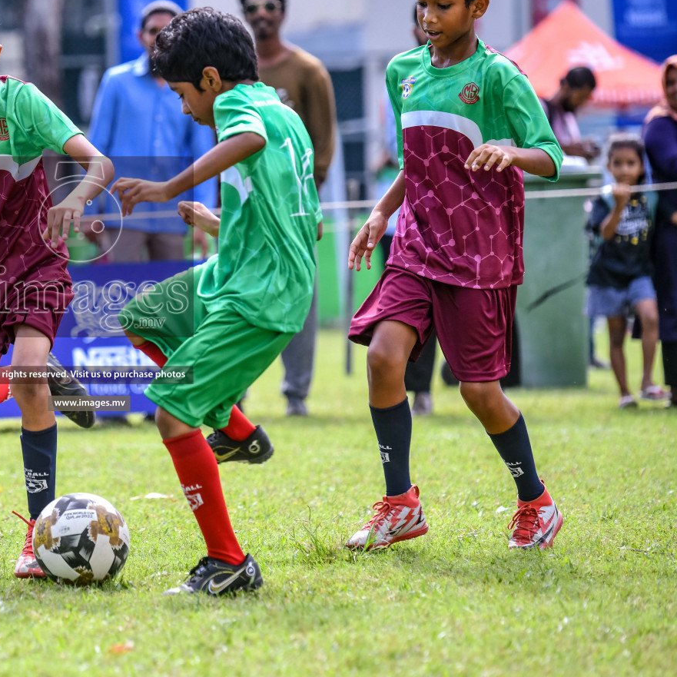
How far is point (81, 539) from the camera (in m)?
7.391
